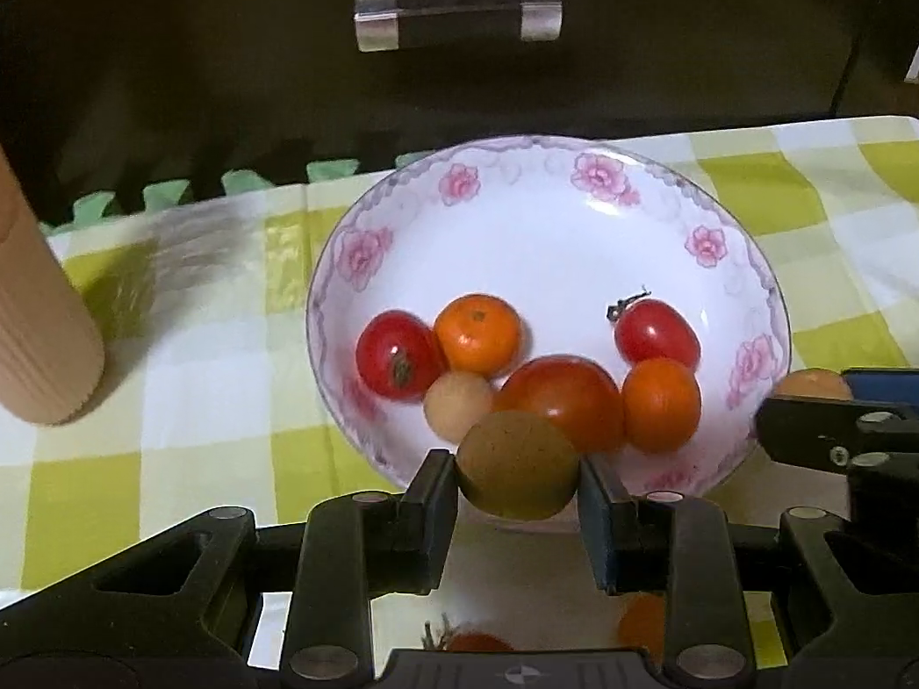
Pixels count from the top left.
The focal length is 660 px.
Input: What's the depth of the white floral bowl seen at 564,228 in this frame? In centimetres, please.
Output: It's about 29.8 cm away.
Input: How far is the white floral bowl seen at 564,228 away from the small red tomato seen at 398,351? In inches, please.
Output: roughly 4.4 in
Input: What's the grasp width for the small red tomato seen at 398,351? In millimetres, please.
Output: Something like 30 mm.
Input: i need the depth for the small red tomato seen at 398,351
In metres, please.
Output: Around 0.221 m.
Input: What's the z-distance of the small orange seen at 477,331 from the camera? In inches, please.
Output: About 9.3 in from the camera.
